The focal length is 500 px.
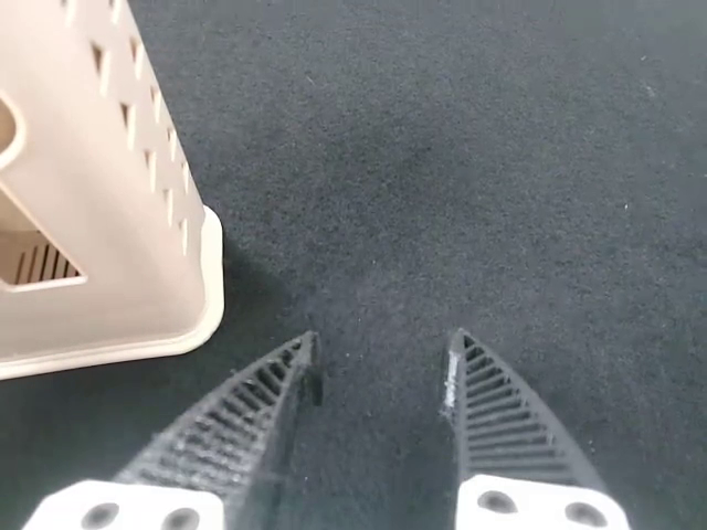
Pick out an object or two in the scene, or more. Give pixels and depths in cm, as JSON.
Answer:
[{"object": "basket wall", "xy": [99, 220], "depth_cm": 12.0}]

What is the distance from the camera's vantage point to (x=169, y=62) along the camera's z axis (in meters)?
0.257

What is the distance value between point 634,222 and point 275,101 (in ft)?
0.549

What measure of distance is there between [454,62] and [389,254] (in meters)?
0.119

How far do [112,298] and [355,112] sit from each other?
14.2 centimetres

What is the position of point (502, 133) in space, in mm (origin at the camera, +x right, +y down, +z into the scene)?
(71, -57, 230)

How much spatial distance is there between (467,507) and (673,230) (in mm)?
174

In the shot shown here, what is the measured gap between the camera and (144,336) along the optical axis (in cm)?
17.0

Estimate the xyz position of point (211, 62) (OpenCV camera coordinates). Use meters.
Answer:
(-0.069, -0.100, 0.257)

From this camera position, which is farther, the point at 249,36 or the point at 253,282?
the point at 249,36

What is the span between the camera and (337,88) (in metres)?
0.246

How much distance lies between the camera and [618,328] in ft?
0.597

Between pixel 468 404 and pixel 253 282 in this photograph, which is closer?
pixel 468 404

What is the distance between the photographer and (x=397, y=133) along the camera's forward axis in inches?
9.09

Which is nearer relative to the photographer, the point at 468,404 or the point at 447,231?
the point at 468,404

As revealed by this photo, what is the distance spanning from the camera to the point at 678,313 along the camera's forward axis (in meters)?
0.185

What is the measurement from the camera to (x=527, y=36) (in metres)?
0.263

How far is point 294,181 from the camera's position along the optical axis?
217 millimetres
